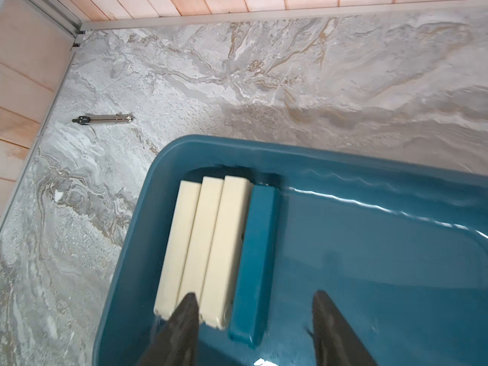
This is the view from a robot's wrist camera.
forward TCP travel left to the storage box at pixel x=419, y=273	9.8 centimetres
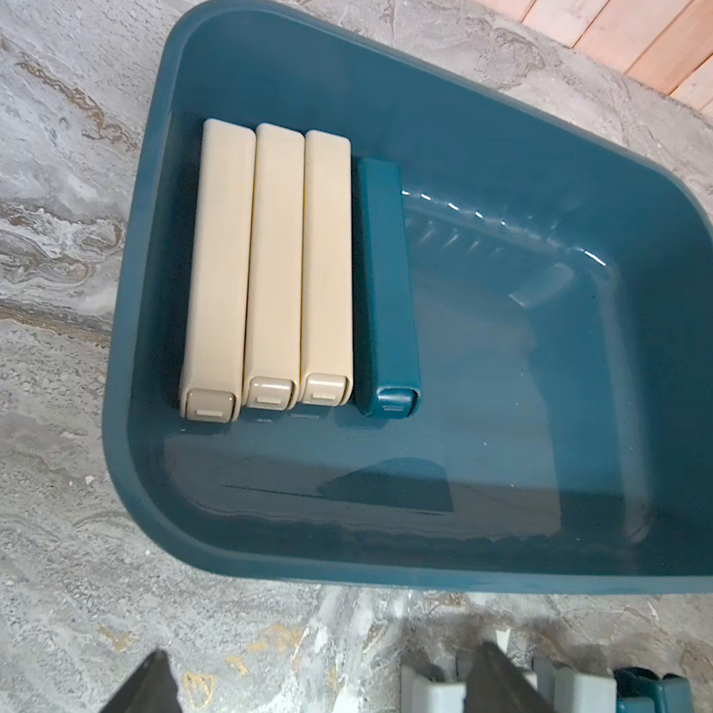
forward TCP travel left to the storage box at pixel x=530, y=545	14.2 centimetres
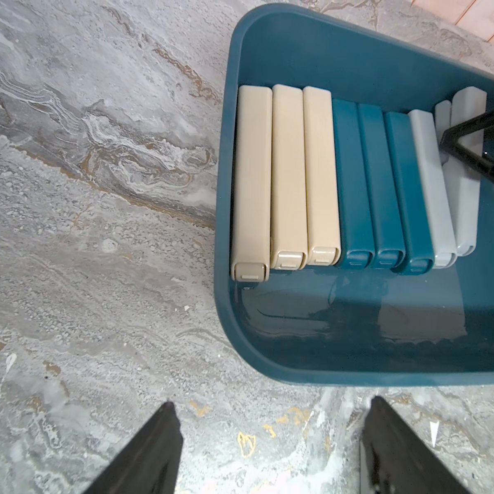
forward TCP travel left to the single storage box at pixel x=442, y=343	13.1 centimetres
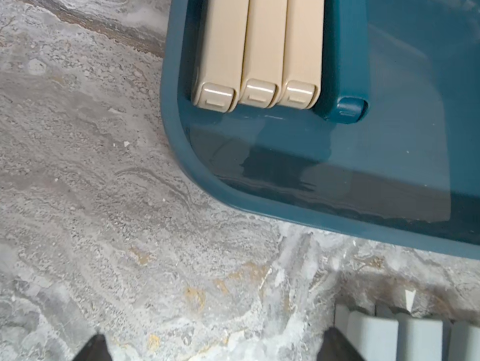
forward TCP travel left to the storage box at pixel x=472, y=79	23.1 centimetres
